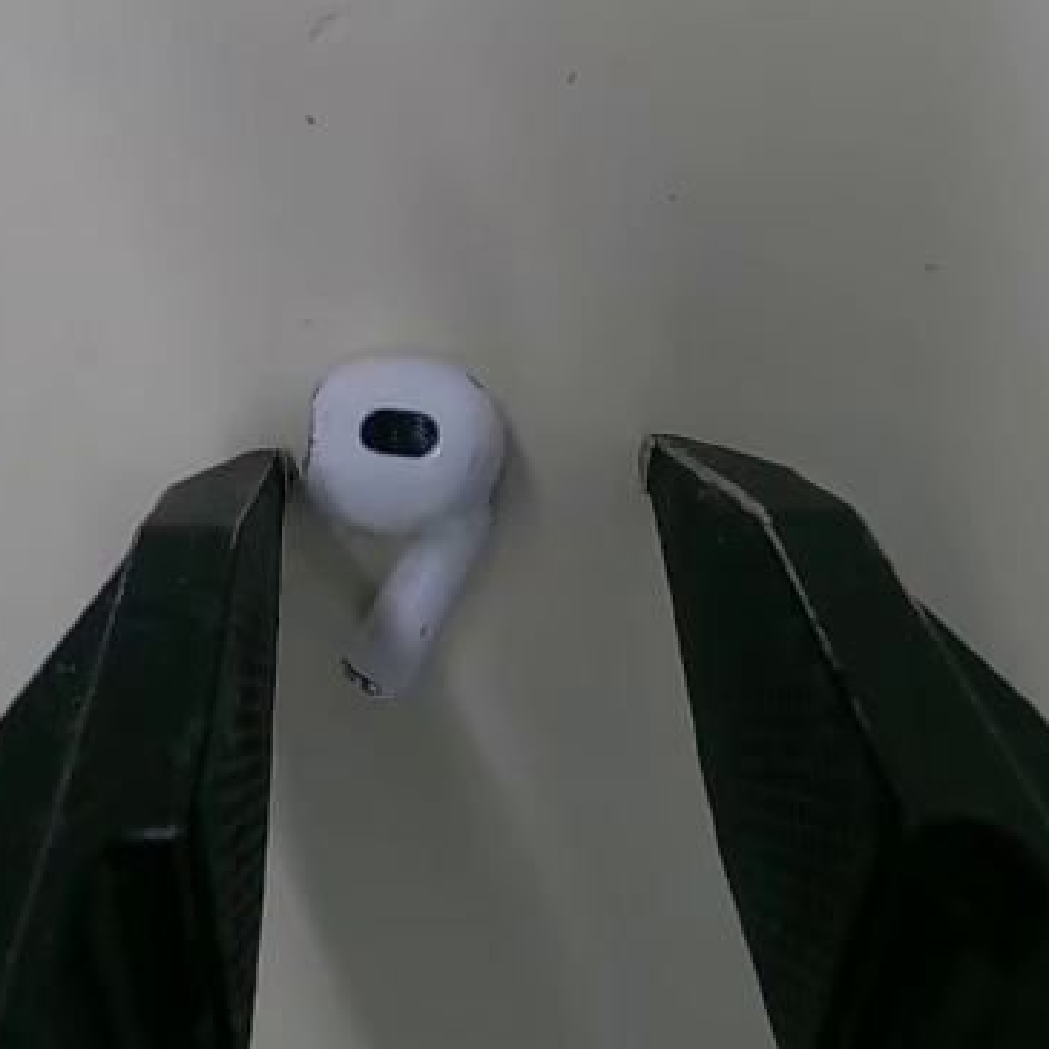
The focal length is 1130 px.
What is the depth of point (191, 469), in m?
0.100
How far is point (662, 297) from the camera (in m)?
0.099
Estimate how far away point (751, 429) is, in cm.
10.0
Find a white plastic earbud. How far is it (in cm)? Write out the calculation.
Pixel: (409, 435)
Edges: (406, 357), (406, 685)
Size in pixels = 685 - 357 = 328 px
Physical size: about 2.9 cm
Depth = focal length * physical size / size in pixels = 1130 * 2.9 / 328 = 10.0 cm
